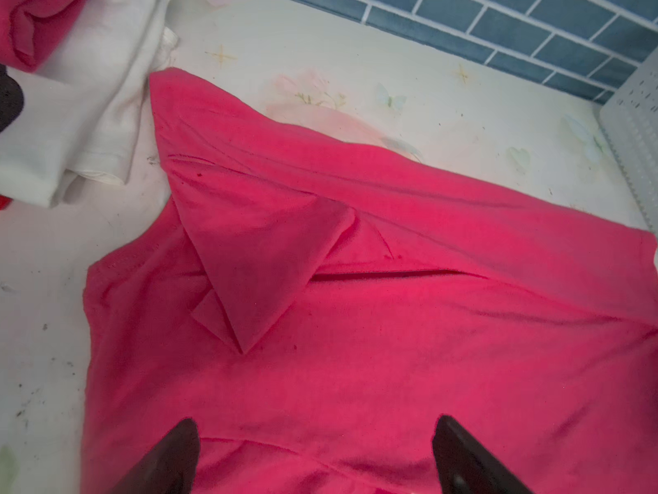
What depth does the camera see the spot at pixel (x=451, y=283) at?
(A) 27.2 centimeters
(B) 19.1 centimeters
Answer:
(A)
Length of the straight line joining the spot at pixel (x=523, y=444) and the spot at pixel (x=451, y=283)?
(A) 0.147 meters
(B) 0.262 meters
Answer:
(A)
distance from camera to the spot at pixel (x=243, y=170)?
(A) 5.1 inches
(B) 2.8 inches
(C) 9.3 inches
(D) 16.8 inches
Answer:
(C)
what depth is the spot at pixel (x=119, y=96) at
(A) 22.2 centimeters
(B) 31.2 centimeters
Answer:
(A)
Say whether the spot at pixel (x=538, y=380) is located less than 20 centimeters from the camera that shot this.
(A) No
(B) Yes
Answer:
(A)
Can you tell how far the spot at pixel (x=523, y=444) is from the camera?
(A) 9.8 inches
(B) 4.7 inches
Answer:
(A)
